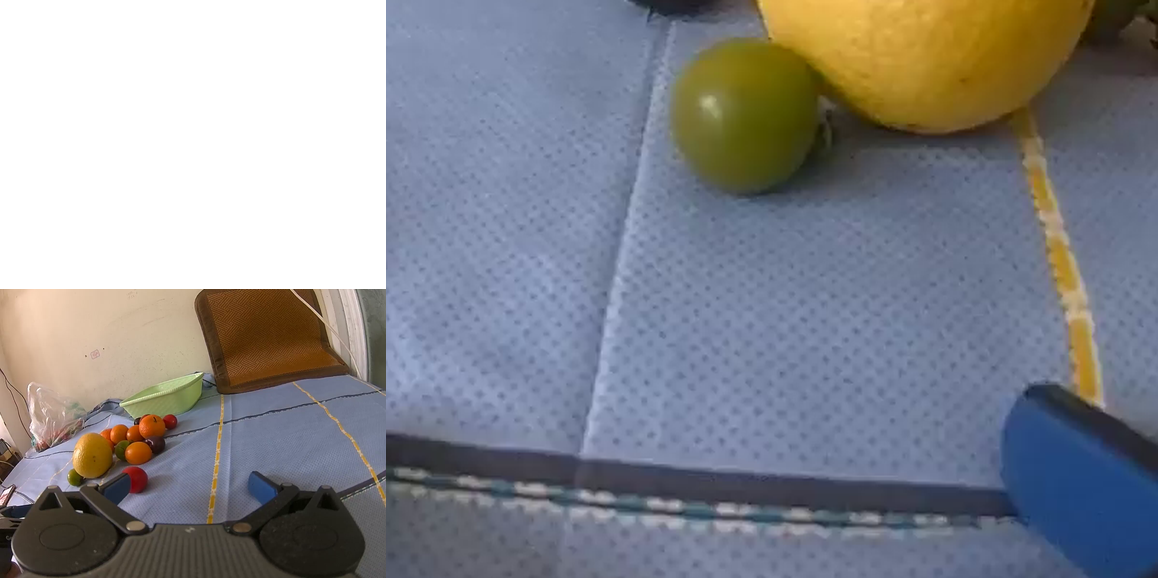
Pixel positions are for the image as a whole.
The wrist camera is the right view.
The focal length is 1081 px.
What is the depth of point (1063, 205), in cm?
19.2
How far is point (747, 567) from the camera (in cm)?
13.7
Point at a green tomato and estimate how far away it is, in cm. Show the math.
Position in the image: (749, 117)
Edges: (746, 38), (746, 196)
Size in pixels = 196 − 38 = 158 px
Real size ≈ 2.8 cm
Depth = focal length × real size ÷ size in pixels = 1081 × 2.8 ÷ 158 = 19.2 cm
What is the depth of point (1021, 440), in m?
0.133
